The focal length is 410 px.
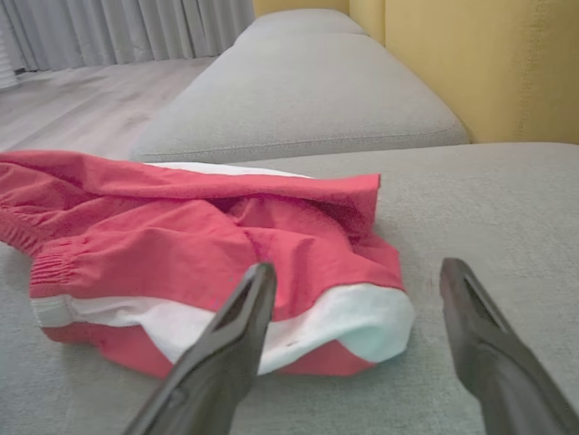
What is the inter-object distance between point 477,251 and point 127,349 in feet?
0.716

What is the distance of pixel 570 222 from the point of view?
287 millimetres

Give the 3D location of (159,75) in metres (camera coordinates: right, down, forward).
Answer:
(-0.880, -0.970, 3.042)

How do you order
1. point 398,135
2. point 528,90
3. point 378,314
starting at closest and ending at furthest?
point 378,314
point 528,90
point 398,135

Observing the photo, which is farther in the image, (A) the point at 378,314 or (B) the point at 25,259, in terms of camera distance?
(B) the point at 25,259

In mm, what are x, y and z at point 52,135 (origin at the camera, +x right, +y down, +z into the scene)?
(-1035, -356, 1994)

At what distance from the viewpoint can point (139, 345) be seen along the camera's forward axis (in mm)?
206

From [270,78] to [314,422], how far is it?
0.773 meters

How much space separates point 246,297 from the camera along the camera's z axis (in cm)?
9.8

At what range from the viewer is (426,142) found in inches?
24.81

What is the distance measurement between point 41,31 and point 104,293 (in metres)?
4.083

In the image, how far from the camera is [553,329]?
20.4 centimetres

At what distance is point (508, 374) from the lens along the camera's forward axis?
6.5cm

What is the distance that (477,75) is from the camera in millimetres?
646

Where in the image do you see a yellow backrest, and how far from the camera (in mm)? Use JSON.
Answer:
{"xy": [553, 33], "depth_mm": 493}

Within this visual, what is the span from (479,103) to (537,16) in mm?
161

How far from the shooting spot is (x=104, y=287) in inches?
8.10

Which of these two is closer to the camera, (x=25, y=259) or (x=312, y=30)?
(x=25, y=259)
